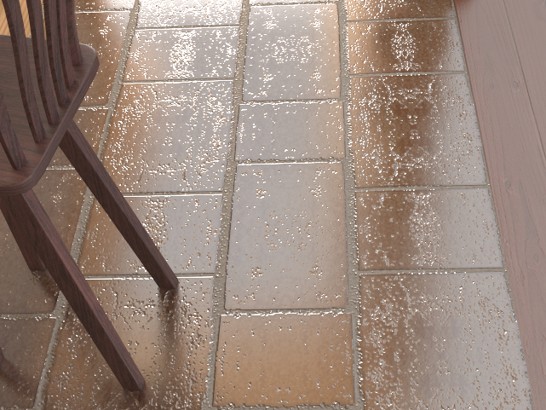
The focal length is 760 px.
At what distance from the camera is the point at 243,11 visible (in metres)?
2.92

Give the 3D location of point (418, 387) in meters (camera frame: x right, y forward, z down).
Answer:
(0.37, 1.93, 0.46)

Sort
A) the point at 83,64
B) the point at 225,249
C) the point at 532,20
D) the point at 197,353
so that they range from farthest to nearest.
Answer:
the point at 532,20, the point at 225,249, the point at 197,353, the point at 83,64

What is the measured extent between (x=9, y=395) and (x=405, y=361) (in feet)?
3.37

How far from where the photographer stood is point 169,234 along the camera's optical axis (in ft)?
7.51

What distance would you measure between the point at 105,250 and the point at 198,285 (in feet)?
1.05

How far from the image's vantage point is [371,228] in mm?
2246

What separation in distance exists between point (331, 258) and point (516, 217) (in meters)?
0.57

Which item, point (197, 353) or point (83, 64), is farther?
point (197, 353)

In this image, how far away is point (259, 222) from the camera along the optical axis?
7.53ft

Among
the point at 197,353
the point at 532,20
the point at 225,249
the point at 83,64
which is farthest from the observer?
the point at 532,20

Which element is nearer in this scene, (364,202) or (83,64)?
(83,64)

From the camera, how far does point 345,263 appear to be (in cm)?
218

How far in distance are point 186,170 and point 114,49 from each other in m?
0.70

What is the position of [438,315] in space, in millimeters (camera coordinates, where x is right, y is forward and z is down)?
(448, 2054, 299)

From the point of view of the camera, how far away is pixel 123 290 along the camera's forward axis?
2.18 meters

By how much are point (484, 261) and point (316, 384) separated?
0.60m

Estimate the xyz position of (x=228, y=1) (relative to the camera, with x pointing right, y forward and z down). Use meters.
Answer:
(-0.18, 2.97, -0.81)

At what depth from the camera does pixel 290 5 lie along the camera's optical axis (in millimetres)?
2923

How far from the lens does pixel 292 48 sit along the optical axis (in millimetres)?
2769

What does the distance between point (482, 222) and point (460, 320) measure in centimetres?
34

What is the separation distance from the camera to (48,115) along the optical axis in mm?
1382

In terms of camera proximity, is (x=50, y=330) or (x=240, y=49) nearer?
(x=50, y=330)
